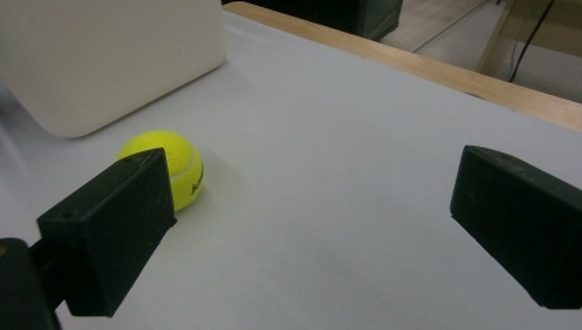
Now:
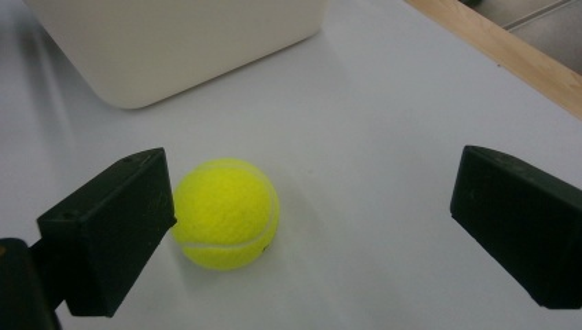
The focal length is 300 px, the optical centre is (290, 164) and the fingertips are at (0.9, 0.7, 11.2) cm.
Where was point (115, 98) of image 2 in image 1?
[63, 128]
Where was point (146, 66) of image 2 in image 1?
[85, 96]
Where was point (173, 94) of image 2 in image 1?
[113, 121]
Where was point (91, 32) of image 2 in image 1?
[37, 69]
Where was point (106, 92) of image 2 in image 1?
[54, 125]
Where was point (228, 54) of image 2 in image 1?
[153, 82]
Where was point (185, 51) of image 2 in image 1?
[117, 81]
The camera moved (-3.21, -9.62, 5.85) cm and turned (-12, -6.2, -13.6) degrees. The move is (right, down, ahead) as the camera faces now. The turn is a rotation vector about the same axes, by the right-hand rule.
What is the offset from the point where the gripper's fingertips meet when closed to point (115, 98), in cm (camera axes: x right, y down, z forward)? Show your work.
Match in image 1: (63, 128)
Lens distortion: small
With the camera's turn undone = (63, 128) rotated by (12, 6.2, 13.6) degrees = (119, 18)
Parallax in y = 18 - 98 = -80 px
Pixels from centre = 18 - 164 = -146 px
Depth = (focal length * move down - pixels from centre * move ahead) / parallax = (300 * (-9.62) - (-146) * 5.85) / (-80) = (-2886 - (-854.1)) / (-80) = -2031.9 / (-80) = 25.4 cm
Right of the camera: about -14.9 cm
Down from the camera: about -5.7 cm
From the fingertips = (right, down, depth) - fingertips = (-14.9, -5.7, 25.4) - (0.9, 0.7, 11.2) = (-15.8, -6.4, 14.2) cm
Would the fingertips close on that exact spot? no
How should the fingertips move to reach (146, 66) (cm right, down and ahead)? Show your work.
Match in image 1: (85, 96)
Lens distortion: small
With the camera's turn undone = (85, 96) rotated by (12, 6.2, 13.6) degrees = (143, -12)
Parallax in y = -12 - 66 = -78 px
Pixels from centre = -12 - 164 = -176 px
Depth = (focal length * move down - pixels from centre * move ahead) / parallax = (300 * (-9.62) - (-176) * 5.85) / (-78) = (-2886 - (-1029.6)) / (-78) = -1856.4 / (-78) = 23.8 cm
Right of the camera: about -11.6 cm
Down from the camera: about -7.8 cm
From the fingertips = (right, down, depth) - fingertips = (-11.6, -7.8, 23.8) - (0.9, 0.7, 11.2) = (-12.5, -8.5, 12.6) cm
Would the fingertips close on that exact spot? no
